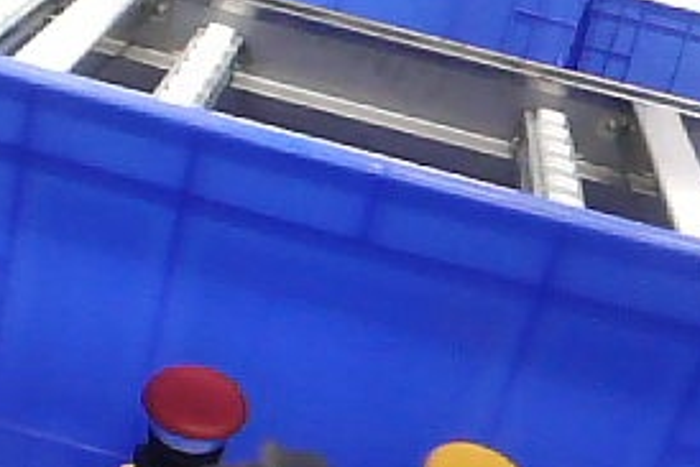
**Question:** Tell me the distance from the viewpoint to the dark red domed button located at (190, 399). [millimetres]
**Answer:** Around 454mm.

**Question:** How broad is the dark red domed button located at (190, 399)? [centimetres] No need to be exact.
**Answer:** It measures about 4cm.

